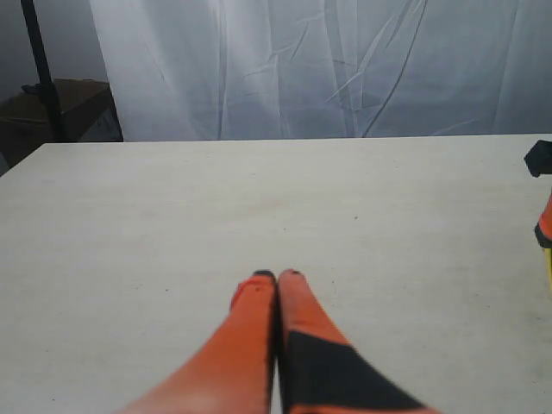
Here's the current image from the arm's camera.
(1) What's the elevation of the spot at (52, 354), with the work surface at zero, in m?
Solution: 0.000 m
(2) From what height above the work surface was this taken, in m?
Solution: 0.278 m
